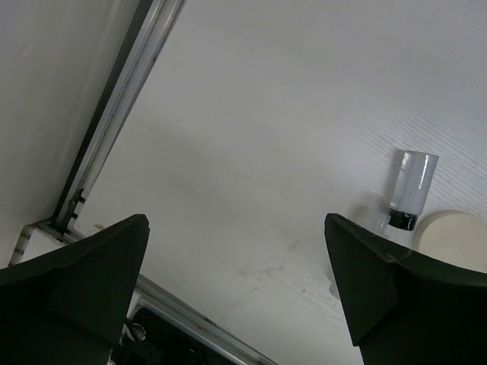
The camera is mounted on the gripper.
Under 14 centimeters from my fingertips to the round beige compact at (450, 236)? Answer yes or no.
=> No.
